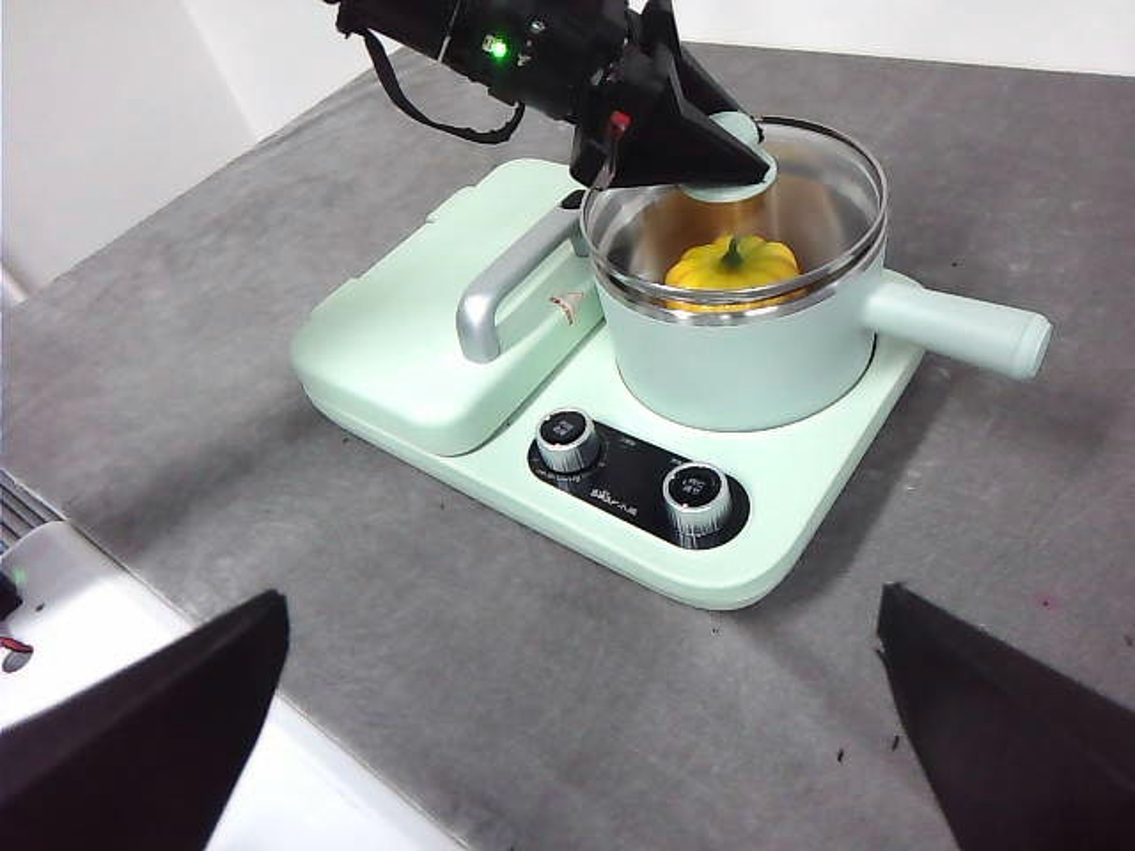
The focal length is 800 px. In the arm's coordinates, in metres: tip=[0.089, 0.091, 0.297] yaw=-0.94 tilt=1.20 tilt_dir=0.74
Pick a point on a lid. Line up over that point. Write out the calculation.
Lid: pixel (809, 176)
Spot straight below the gripper: below the image
Offset right in the image ≈ 0.095 m
Offset up in the image ≈ 0.354 m
Image right, in the arm's axes = (cos(yaw), sin(yaw)) = (cos(-0.94), sin(-0.94)) = (0.590, -0.808)
Image up, in the arm's axes = (-sin(yaw), cos(yaw)) = (0.808, 0.590)
Move = offset right × image right + offset up × image up = 0.095 × (0.590, -0.808) + 0.354 × (0.808, 0.590) = (0.342, 0.132) m
Target = tip + move = (0.089, 0.091) + (0.342, 0.132) = (0.431, 0.223) m
Length of the move = √(0.342² + 0.132²) = 0.367 m
Lined up before moving (within 0.02 m)? 0.367 ≥ 0.02, so no
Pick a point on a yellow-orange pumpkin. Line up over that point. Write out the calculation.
Yellow-orange pumpkin: pixel (731, 268)
Spot straight below the gripper: below the image
Offset right in the image ≈ 0.044 m
Offset up in the image ≈ 0.316 m
Image right, in the arm's axes = (cos(yaw), sin(yaw)) = (cos(-0.94), sin(-0.94)) = (0.590, -0.808)
Image up, in the arm's axes = (-sin(yaw), cos(yaw)) = (0.808, 0.590)
Move = offset right × image right + offset up × image up = 0.044 × (0.590, -0.808) + 0.316 × (0.808, 0.590) = (0.281, 0.151) m
Target = tip + move = (0.089, 0.091) + (0.281, 0.151) = (0.370, 0.242) m
Length of the move = √(0.281² + 0.151²) = 0.319 m
Lined up before moving (within 0.02 m)? 0.319 ≥ 0.02, so no
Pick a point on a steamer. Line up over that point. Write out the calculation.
Steamer: pixel (745, 366)
Spot straight below the gripper: below the image
Offset right in the image ≈ 0.041 m
Offset up in the image ≈ 0.246 m
Image right, in the arm's axes = (cos(yaw), sin(yaw)) = (cos(-0.94), sin(-0.94)) = (0.590, -0.808)
Image up, in the arm's axes = (-sin(yaw), cos(yaw)) = (0.808, 0.590)
Move = offset right × image right + offset up × image up = 0.041 × (0.590, -0.808) + 0.246 × (0.808, 0.590) = (0.223, 0.112) m
Target = tip + move = (0.089, 0.091) + (0.223, 0.112) = (0.312, 0.203) m
Length of the move = √(0.223² + 0.112²) = 0.250 m
Lined up before moving (within 0.02 m)? 0.250 ≥ 0.02, so no
